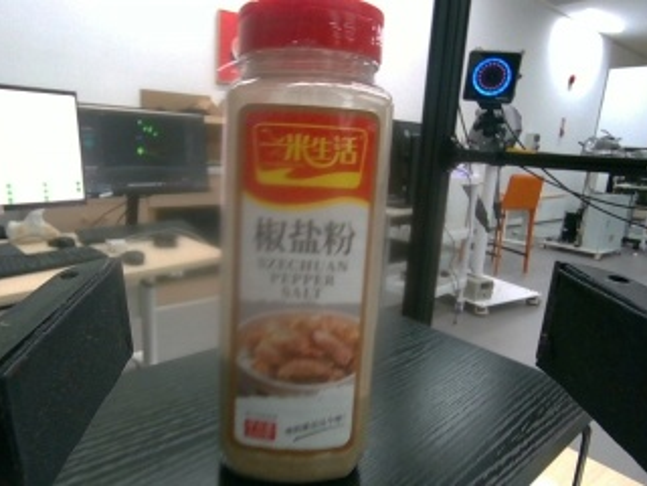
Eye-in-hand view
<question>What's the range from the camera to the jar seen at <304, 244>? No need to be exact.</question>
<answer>7 inches</answer>
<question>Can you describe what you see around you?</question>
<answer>A clear container with a red lid and a label for Szechuan pepper salt stands in front of me on a dark, wood-grained surface, with a black gripper jaw on either side. Behind it is a bright room with desks and computer monitors on the left. On the right there is a stand holding a device with a glowing blue ring, and an orange chair nearby.</answer>
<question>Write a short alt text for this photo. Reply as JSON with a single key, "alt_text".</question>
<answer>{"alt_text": "A red-capped container of Szechuan pepper salt on a dark table between two black gripper jaws, with monitors and lab equipment in the background."}</answer>
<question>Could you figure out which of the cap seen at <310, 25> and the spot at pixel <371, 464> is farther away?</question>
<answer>the spot at pixel <371, 464></answer>
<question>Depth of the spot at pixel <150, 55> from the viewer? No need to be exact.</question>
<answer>109 inches</answer>
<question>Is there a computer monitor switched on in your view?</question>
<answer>Yes, on the left.</answer>
